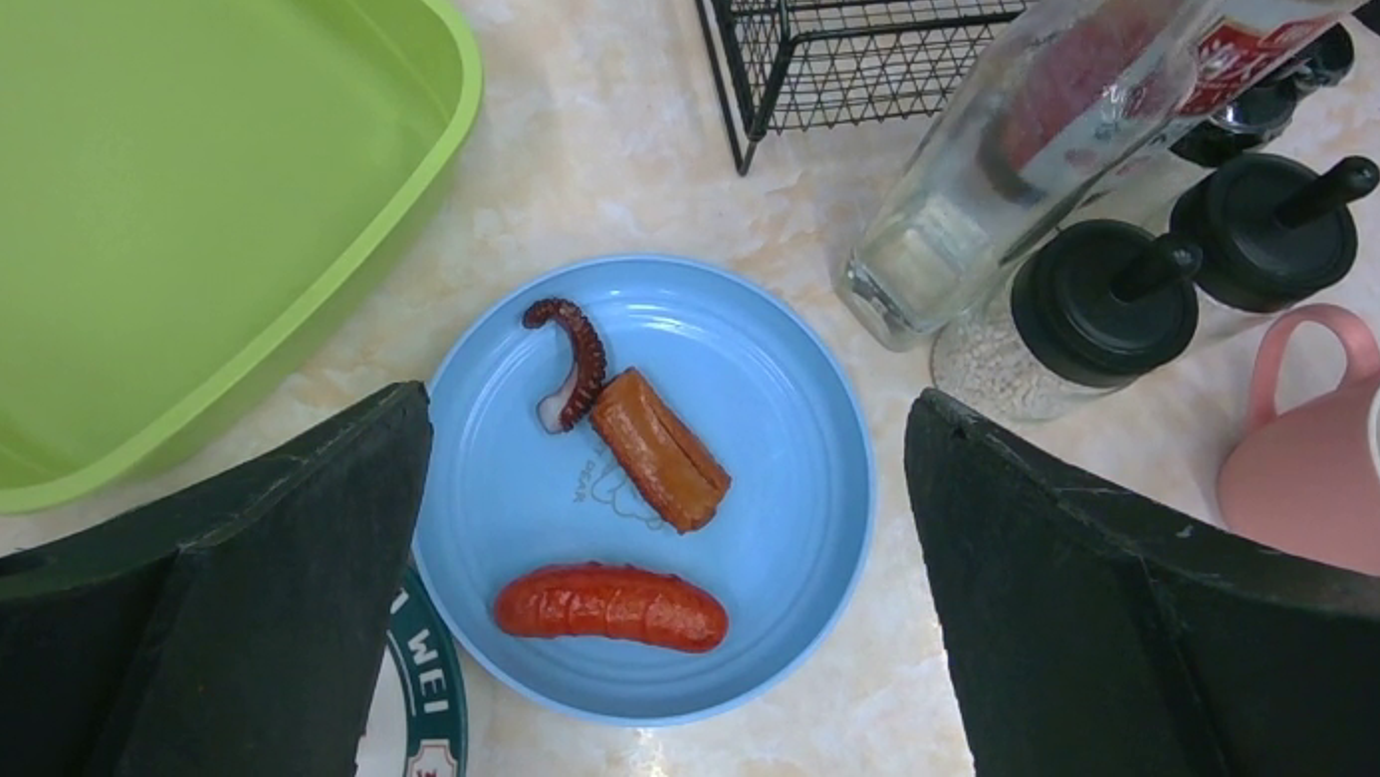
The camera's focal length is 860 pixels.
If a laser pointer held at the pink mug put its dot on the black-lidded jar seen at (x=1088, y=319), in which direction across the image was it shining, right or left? left
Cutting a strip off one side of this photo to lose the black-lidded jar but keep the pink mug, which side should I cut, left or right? left
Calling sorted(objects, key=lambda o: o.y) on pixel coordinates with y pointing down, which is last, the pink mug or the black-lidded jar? the pink mug
